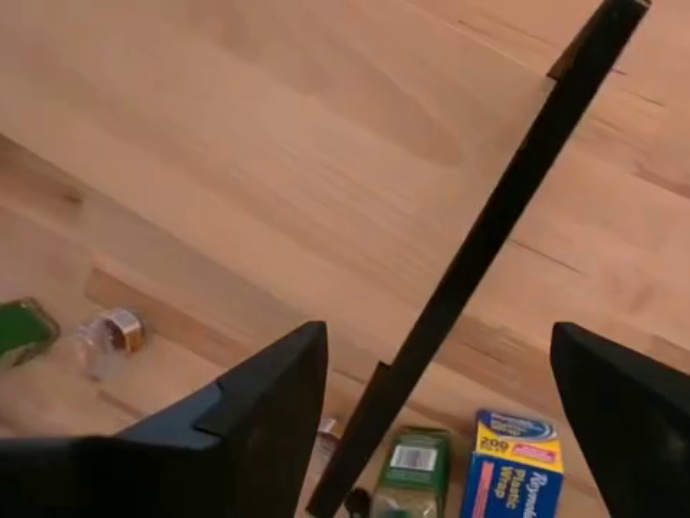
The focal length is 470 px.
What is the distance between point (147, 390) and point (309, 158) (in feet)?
0.87

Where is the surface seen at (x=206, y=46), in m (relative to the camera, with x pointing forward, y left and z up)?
(0.295, 0.083, 0.129)

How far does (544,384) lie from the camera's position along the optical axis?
31.7 centimetres

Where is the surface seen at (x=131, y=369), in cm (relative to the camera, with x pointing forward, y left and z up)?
(42.3, 18.2, -9.5)

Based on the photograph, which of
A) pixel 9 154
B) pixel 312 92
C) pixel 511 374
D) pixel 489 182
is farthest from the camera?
pixel 9 154

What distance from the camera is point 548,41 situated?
26.7 centimetres

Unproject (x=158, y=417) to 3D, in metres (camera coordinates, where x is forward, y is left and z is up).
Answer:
(0.067, 0.025, -0.022)

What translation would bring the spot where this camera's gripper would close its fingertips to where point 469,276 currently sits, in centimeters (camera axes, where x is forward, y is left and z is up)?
(4.0, -1.7, 1.3)

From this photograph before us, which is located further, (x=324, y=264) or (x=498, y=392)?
(x=498, y=392)

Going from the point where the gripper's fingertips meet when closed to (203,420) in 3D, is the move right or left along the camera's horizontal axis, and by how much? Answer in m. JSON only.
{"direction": "left", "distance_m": 0.042}

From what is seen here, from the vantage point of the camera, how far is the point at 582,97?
12.7cm

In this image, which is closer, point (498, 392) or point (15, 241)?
point (498, 392)

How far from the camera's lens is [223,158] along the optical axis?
1.009 ft

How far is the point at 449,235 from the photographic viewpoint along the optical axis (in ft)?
0.89

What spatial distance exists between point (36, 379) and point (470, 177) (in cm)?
43.2

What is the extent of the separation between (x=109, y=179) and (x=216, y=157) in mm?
84

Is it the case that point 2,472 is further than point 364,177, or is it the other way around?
point 364,177

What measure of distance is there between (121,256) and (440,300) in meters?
0.33

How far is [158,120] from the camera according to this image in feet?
1.03

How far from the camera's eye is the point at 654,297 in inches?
11.18

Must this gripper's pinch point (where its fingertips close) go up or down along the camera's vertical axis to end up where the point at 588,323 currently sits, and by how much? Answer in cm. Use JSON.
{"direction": "down", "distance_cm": 2.4}

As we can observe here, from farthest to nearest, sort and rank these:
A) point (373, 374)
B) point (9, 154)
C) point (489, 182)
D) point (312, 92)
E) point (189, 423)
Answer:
point (9, 154) > point (373, 374) > point (312, 92) > point (489, 182) > point (189, 423)

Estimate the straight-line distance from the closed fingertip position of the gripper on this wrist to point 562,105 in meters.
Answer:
0.08

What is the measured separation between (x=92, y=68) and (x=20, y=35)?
0.06 meters

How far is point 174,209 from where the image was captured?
327 millimetres

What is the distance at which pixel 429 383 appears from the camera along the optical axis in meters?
0.34

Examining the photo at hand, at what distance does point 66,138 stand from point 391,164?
0.23 meters
